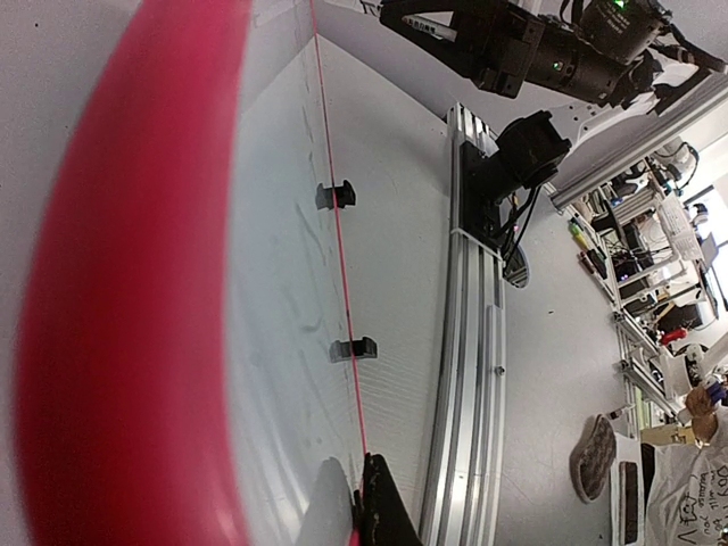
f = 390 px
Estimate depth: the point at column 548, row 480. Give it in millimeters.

384 mm

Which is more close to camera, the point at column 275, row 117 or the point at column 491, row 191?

the point at column 275, row 117

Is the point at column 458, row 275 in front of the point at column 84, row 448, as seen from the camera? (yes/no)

no

